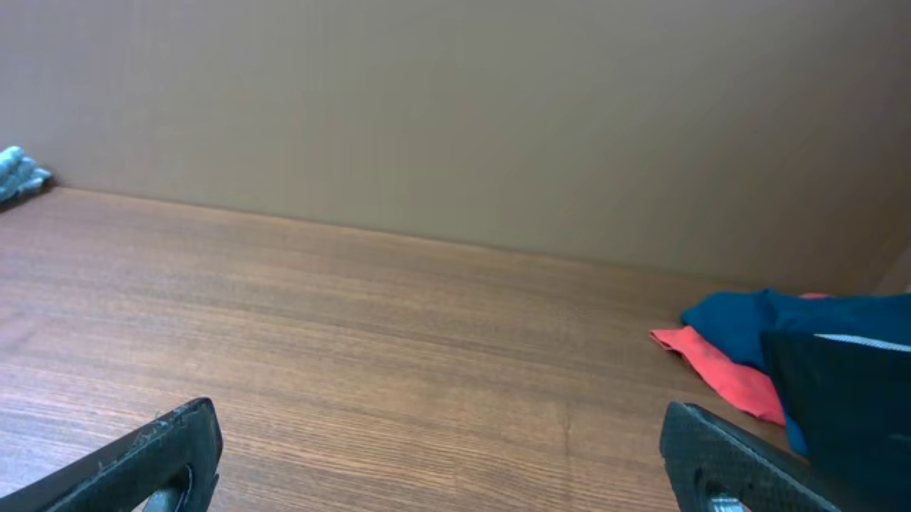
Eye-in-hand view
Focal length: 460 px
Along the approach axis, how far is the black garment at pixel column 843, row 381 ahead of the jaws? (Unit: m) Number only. 0.206
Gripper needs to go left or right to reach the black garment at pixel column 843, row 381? right
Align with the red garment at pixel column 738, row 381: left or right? right
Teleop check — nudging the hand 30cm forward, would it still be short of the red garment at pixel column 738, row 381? Nope.
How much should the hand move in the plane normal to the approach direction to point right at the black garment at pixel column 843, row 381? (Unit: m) right: 0.296 and down: 0.161
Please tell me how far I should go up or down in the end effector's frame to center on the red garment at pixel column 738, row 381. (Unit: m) down: 0.196
